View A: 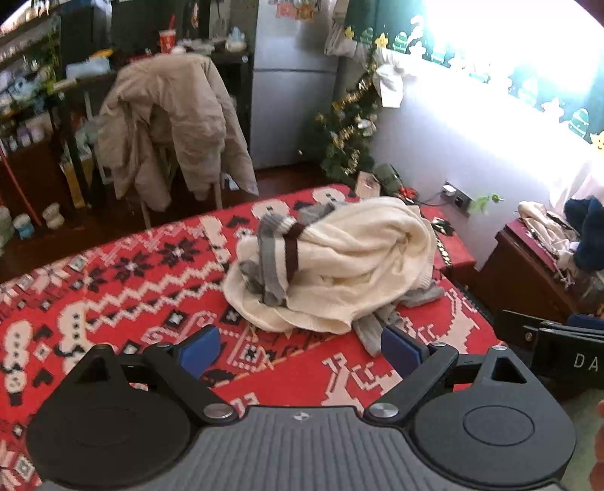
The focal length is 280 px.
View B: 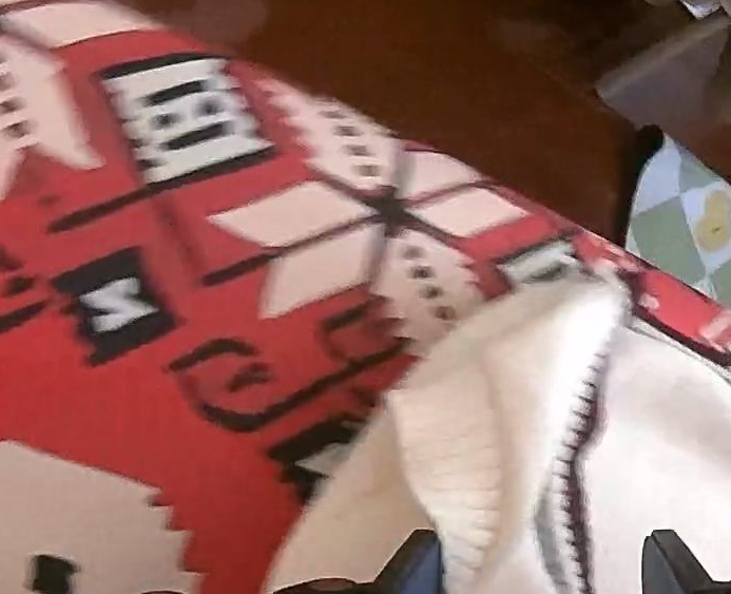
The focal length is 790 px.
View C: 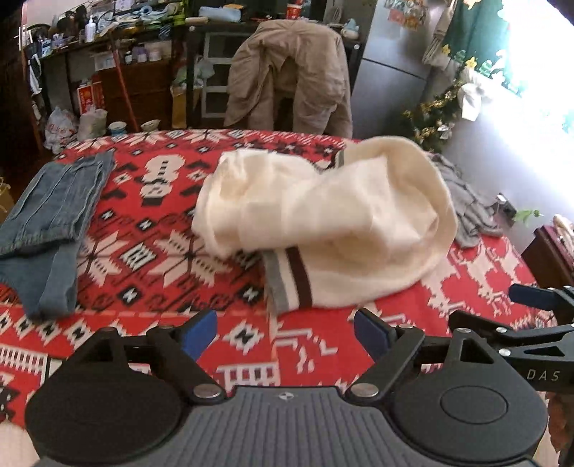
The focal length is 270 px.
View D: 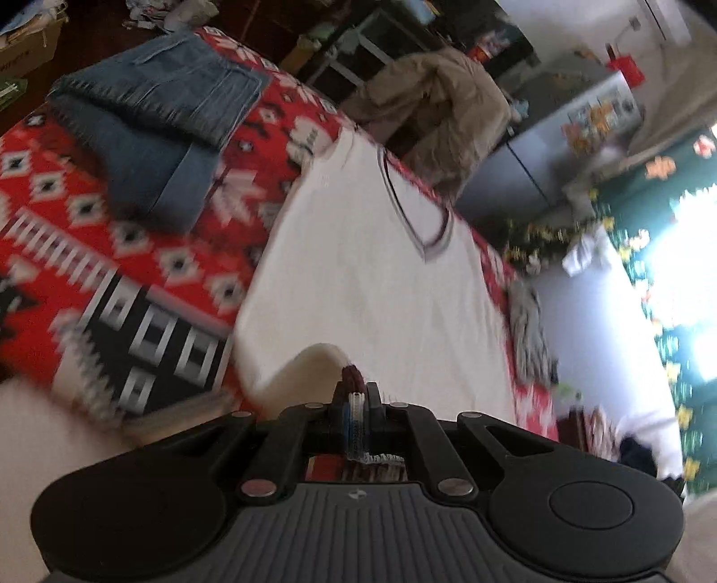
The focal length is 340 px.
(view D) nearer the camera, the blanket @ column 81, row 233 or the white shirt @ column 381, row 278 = The blanket.
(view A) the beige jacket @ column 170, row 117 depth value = 747 mm.
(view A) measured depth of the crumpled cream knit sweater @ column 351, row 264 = 330 mm.
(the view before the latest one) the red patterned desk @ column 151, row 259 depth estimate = 276 mm.
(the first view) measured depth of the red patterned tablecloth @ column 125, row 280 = 359 mm.
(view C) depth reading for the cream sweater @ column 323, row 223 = 238 mm.
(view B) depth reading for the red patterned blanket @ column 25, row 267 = 173 mm.
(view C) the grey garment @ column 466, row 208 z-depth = 437 mm.
